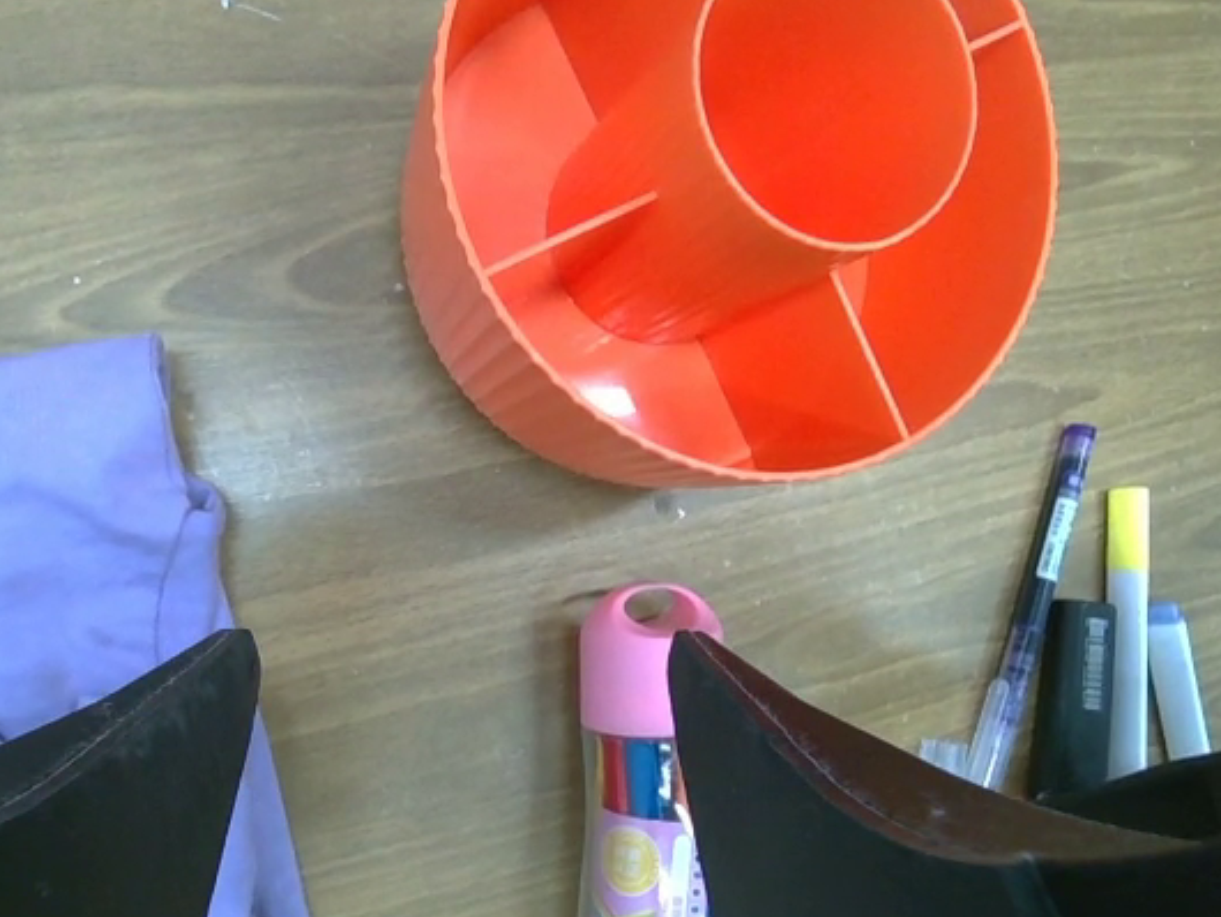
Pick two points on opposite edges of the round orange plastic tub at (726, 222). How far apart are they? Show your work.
Real size ≈ 15.4 cm
Edges: (404, 230), (1051, 230)
Apparent size = 1051 - 404 = 647 px
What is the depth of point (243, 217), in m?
0.26
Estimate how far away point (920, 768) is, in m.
0.09
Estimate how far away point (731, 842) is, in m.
0.11
